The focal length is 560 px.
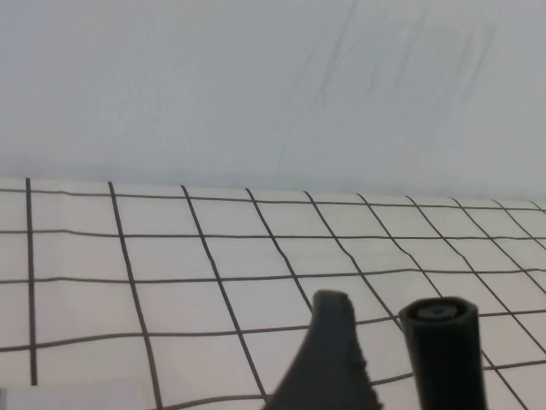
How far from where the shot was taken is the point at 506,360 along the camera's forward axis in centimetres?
30.9

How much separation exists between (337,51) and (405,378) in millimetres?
205

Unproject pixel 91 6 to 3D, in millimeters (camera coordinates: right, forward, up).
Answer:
(-94, 297, 103)

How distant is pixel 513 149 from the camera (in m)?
0.472

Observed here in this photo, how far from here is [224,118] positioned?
35.4 cm

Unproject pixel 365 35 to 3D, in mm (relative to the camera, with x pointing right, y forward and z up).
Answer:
(59, 364, 108)

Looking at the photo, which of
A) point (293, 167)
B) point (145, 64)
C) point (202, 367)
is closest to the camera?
point (202, 367)

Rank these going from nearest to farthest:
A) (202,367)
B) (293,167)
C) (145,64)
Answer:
(202,367)
(145,64)
(293,167)

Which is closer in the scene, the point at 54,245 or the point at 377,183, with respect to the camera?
the point at 54,245

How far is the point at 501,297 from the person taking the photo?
14.29 inches

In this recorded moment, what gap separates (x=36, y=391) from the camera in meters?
0.205

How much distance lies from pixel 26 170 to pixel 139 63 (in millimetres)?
90

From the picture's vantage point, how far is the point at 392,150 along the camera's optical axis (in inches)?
16.81

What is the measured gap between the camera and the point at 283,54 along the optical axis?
34.9 cm

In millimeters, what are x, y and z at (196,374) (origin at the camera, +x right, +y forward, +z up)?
(-32, 234, -70)

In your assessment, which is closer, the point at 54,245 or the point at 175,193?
the point at 54,245

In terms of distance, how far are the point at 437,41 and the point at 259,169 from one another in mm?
148

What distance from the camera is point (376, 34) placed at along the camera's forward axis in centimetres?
36.6

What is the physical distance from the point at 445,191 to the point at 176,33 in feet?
0.870

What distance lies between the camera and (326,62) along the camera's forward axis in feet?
1.195

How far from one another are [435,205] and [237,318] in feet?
0.789

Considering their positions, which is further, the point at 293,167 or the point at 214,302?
the point at 293,167

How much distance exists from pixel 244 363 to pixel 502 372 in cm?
14.5
